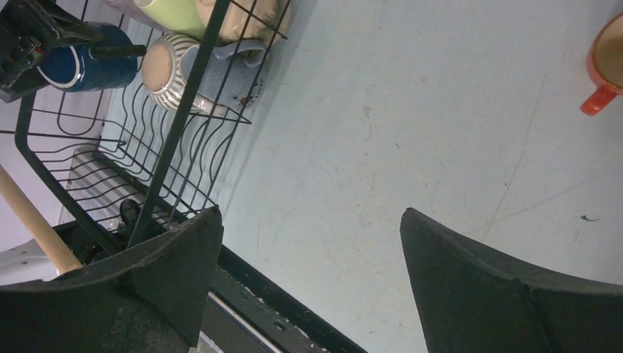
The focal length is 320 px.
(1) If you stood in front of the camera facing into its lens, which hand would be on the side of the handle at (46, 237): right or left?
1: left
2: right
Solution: 2
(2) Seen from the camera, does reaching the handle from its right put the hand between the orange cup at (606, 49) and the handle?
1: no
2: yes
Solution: 2
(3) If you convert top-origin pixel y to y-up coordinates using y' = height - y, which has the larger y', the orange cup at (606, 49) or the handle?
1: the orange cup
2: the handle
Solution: 1
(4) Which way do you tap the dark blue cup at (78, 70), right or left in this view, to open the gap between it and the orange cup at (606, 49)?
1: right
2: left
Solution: 2
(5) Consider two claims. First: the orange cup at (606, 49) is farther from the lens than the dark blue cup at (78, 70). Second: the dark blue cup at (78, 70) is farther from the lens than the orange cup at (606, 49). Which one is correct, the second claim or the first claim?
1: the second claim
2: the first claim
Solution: 1
